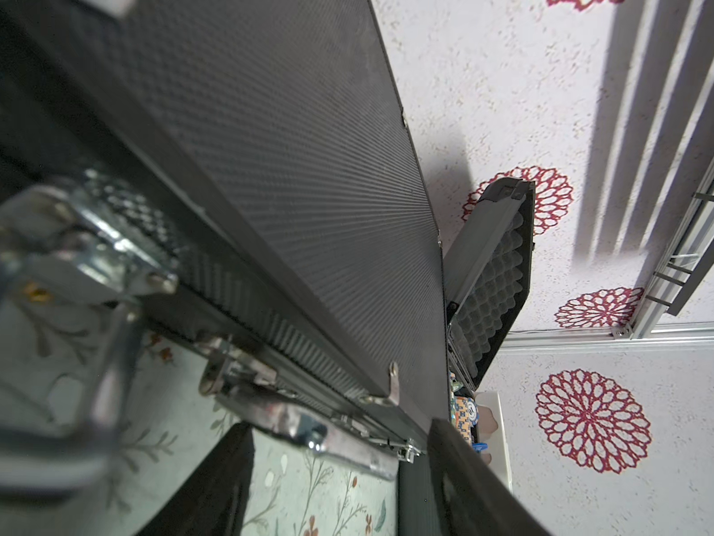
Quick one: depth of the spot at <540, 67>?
348 mm
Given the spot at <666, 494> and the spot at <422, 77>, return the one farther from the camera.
The spot at <666, 494>
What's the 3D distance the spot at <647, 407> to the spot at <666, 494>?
154 mm
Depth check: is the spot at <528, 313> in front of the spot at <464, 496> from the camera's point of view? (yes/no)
No
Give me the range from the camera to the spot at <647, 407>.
694 mm
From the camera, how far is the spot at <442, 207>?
532 mm
